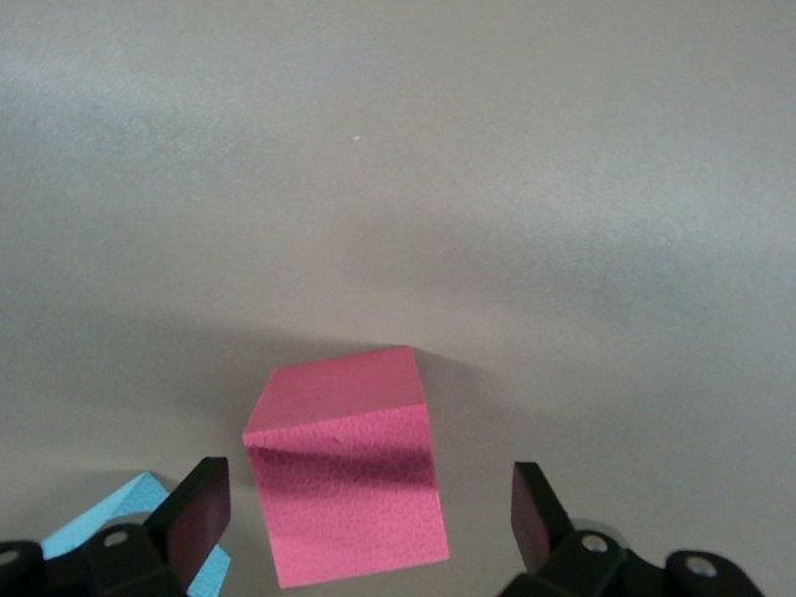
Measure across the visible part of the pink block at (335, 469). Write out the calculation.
Actual size ≈ 5.8 cm
Endpoints: (256, 484), (432, 451)
Size in the image = √((432 - 256)² + (484 - 451)²) = 179 px
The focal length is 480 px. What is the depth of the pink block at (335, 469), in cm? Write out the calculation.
Distance from the camera = focal length × actual size / size in the image = 480 × 5.8 / 179 = 15.6 cm
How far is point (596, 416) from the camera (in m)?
0.222
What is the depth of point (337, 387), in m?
0.178
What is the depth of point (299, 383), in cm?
18.7
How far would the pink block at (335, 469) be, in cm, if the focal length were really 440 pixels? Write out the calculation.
Distance from the camera = focal length × actual size / size in the image = 440 × 5.8 / 179 = 14.3 cm
